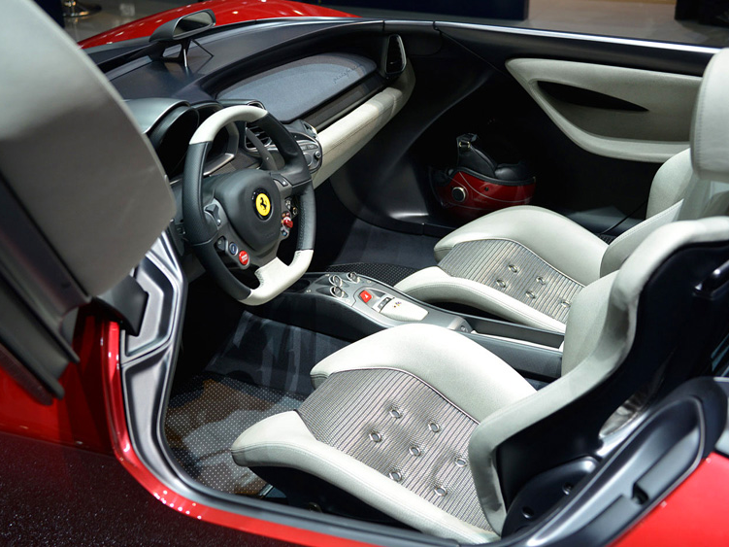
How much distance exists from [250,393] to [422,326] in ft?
2.05

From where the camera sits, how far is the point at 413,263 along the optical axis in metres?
2.42

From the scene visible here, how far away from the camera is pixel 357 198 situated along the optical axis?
2582 millimetres

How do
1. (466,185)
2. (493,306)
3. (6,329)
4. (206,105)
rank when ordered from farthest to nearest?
(466,185) → (493,306) → (206,105) → (6,329)

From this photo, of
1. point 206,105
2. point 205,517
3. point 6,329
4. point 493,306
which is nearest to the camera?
point 6,329

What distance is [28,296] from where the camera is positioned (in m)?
0.72

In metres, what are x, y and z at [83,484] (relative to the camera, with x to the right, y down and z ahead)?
(-0.42, 0.31, 1.03)

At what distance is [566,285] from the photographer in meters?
1.92

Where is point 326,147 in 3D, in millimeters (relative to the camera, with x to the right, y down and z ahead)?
(-104, -346, 1907)

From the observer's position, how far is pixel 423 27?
217cm

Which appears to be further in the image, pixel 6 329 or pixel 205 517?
pixel 205 517

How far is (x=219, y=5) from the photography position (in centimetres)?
250

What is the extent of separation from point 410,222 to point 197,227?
133cm

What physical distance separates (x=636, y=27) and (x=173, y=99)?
5.52 meters

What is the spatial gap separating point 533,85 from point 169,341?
1494 millimetres

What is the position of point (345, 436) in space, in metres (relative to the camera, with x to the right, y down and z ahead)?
(-0.04, 0.31, 1.34)

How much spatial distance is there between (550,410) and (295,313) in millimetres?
1135

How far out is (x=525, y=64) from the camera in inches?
82.2

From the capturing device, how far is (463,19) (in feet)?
19.7

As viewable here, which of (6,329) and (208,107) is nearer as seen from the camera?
(6,329)

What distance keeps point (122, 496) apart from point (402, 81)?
1.71 m

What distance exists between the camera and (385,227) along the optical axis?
2567 millimetres

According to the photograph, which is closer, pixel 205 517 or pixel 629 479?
pixel 629 479
